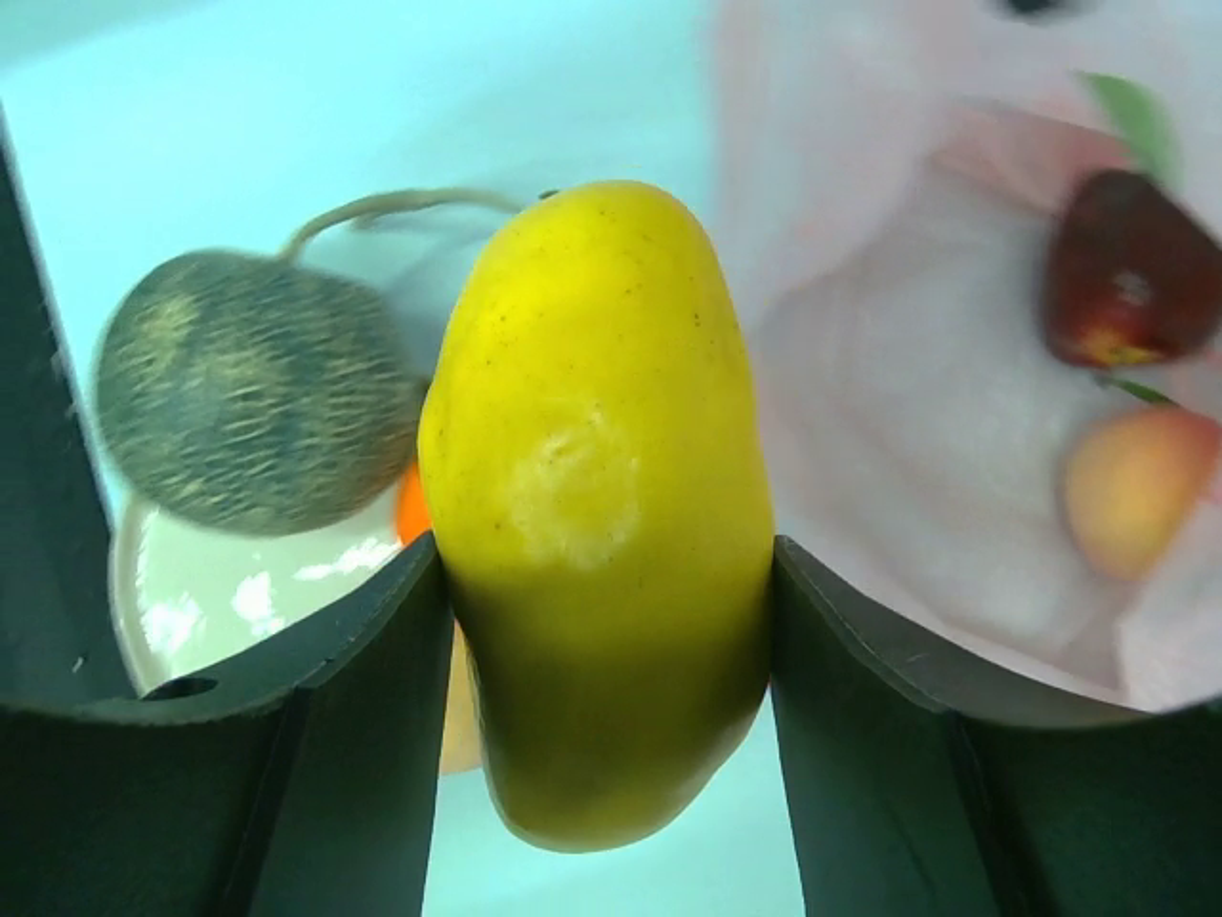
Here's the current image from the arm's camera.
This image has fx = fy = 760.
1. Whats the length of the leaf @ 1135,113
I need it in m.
0.062 m
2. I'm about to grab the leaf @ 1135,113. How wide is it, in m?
0.028 m
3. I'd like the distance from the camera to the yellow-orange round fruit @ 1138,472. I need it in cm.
32.3 cm
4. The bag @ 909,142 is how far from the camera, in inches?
14.9 in
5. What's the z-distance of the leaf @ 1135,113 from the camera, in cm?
37.9 cm
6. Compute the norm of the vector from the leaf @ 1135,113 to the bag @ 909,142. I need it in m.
0.115 m
